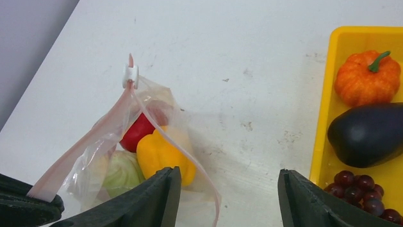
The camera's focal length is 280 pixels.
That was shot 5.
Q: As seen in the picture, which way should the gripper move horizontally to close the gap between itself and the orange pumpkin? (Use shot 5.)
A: Right
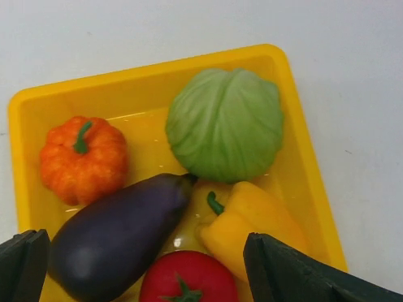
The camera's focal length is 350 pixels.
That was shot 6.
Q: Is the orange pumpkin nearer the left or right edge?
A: Left
